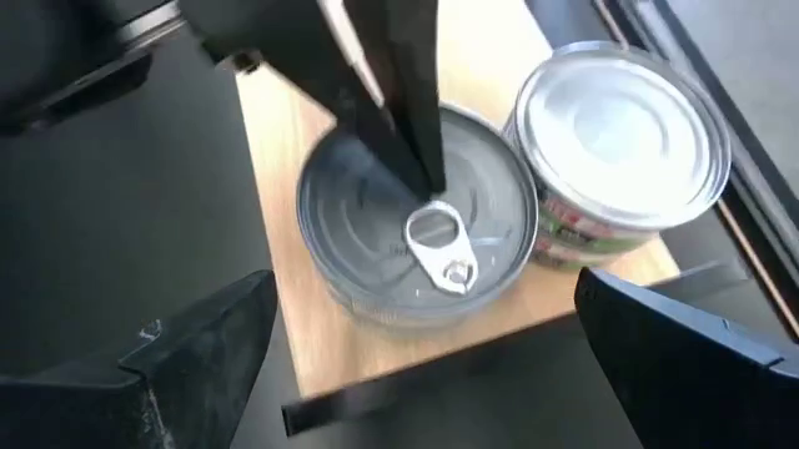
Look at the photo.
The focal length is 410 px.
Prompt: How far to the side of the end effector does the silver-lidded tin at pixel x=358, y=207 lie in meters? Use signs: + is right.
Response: -0.025

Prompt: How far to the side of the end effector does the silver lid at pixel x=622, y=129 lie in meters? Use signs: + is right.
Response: +0.080

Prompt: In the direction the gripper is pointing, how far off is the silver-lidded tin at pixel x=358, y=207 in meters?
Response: 0.043

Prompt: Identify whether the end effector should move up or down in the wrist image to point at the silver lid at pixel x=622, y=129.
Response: up

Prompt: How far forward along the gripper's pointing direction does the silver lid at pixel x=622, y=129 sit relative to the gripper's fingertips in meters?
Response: 0.072

